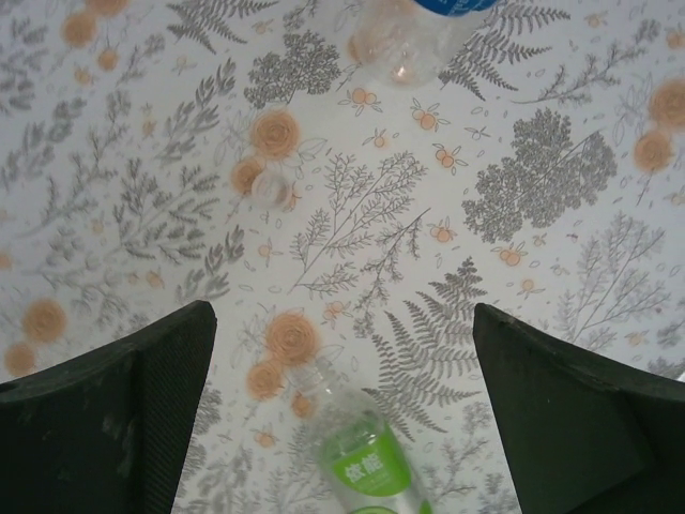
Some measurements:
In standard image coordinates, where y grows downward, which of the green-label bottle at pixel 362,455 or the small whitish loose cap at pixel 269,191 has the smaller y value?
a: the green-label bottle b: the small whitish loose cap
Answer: b
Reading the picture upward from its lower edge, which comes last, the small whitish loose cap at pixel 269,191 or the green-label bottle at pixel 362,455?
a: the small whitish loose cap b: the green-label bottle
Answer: a
